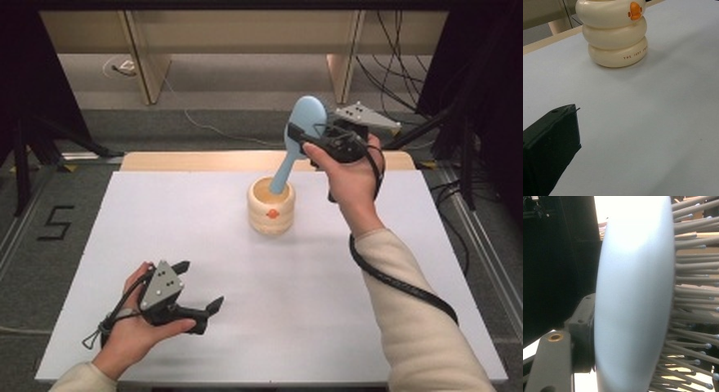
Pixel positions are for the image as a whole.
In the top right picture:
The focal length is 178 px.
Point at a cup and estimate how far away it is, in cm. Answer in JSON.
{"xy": [617, 37], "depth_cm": 25.3}
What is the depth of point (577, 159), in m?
0.182
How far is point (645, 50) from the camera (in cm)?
29.9
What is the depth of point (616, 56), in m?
0.273
